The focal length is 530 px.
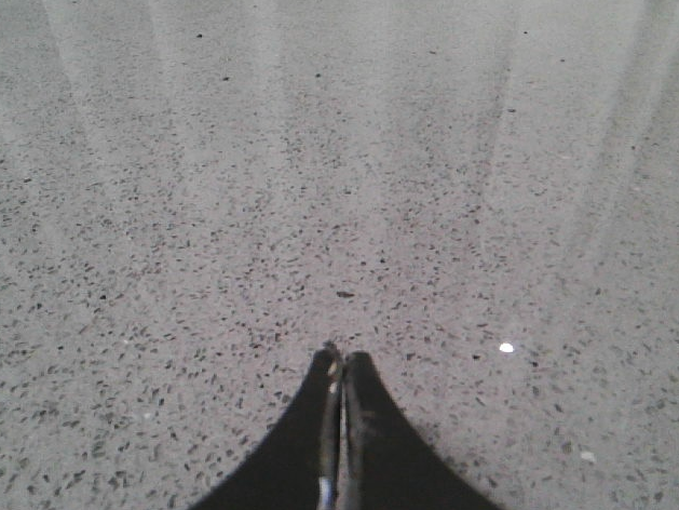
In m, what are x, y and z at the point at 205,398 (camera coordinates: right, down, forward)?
(-0.039, 0.042, 0.157)

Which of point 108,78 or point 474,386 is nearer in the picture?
point 474,386

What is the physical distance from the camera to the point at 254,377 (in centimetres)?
16.2

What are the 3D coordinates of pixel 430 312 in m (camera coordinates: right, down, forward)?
(0.031, 0.020, 0.182)

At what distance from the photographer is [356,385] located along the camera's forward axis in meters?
0.098

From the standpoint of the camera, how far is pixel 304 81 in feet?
1.113

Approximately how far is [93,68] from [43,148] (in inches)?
4.39

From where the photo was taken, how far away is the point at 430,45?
1.278ft

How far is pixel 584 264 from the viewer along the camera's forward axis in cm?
20.0

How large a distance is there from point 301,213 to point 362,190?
1.25 inches

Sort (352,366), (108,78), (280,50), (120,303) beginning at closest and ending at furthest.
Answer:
(352,366)
(120,303)
(108,78)
(280,50)

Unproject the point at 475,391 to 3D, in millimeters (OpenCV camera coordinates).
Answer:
(40, 40, 157)

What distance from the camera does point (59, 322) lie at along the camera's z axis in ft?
0.593

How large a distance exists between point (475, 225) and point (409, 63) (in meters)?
0.187

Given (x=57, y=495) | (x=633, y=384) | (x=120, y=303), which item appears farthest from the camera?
(x=120, y=303)

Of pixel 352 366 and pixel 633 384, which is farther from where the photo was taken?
pixel 633 384

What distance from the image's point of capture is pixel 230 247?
210 millimetres

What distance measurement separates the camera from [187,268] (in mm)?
201

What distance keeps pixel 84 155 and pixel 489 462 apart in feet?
0.770

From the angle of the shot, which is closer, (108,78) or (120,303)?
(120,303)

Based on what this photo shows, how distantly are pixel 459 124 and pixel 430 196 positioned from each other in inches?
2.93

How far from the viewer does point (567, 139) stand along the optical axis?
0.276 metres

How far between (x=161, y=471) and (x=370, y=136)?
195 millimetres
